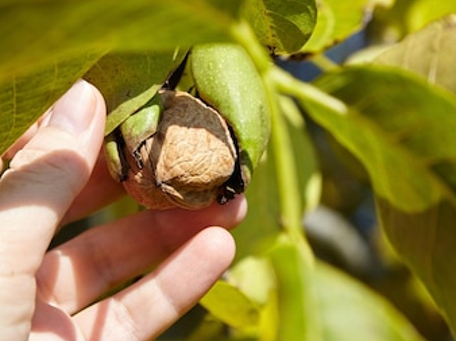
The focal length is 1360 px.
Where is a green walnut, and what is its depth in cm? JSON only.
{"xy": [194, 134], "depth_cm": 39.2}
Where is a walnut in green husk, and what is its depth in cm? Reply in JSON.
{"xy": [176, 155], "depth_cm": 39.1}
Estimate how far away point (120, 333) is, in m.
0.447
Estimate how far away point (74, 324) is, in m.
0.453
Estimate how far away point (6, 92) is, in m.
0.351
